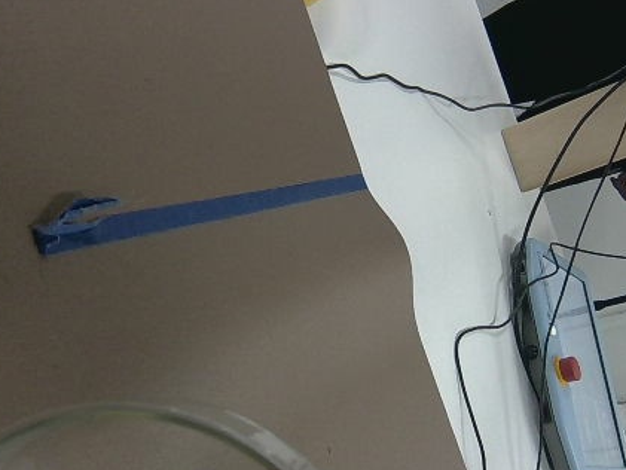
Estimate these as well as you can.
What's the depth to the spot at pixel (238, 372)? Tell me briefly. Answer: It's about 0.279 m away.
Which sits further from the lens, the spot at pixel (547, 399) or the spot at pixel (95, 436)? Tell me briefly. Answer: The spot at pixel (547, 399) is further away.
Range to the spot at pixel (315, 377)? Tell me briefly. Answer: It's about 0.316 m away.
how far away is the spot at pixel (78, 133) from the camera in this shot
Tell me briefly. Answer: Maybe 0.255 m.
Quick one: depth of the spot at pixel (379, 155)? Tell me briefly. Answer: The depth is 0.648 m.
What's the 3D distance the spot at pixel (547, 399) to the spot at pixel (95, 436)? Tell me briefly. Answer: Estimated: 0.622 m.
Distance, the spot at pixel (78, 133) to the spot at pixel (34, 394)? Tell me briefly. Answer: Roughly 0.096 m.
